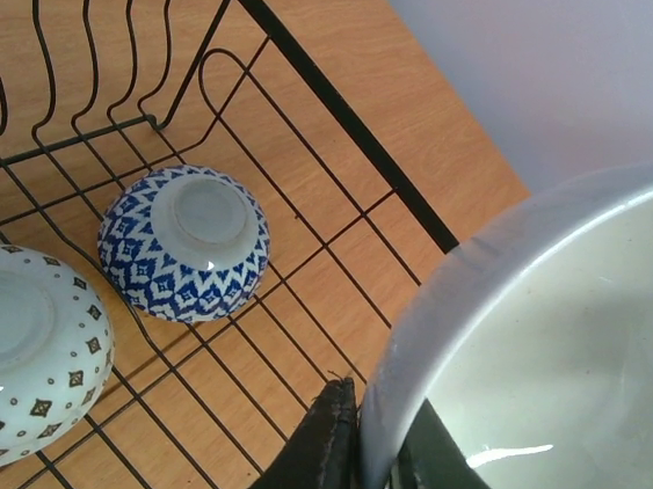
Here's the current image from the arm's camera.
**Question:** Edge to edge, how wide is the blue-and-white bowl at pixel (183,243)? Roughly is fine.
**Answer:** The blue-and-white bowl at pixel (183,243) measures 10 centimeters across.

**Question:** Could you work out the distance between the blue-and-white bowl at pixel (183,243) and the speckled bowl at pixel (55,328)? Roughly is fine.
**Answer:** The blue-and-white bowl at pixel (183,243) and the speckled bowl at pixel (55,328) are 8 centimeters apart.

